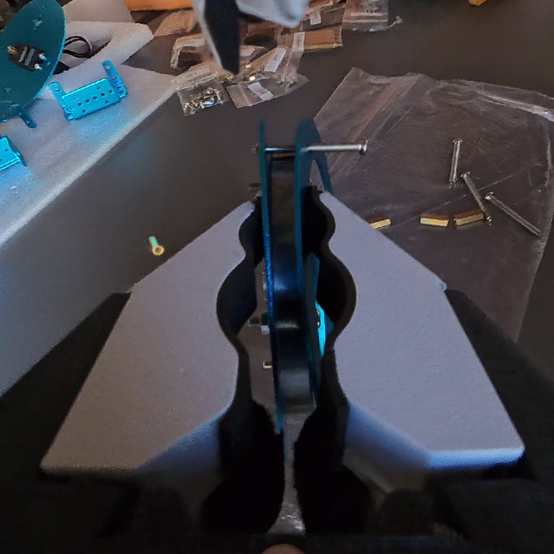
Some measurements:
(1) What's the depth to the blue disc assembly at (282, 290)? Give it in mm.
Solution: Roughly 129 millimetres.
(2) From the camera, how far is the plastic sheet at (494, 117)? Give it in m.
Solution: Roughly 0.309 metres.
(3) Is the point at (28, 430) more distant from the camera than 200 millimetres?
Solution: Nope.
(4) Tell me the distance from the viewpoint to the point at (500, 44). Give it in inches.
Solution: Roughly 14.0 inches.
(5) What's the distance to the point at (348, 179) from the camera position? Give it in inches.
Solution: Roughly 12.1 inches.
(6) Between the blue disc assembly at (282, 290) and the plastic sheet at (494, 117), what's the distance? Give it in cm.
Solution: Roughly 25.7 centimetres.
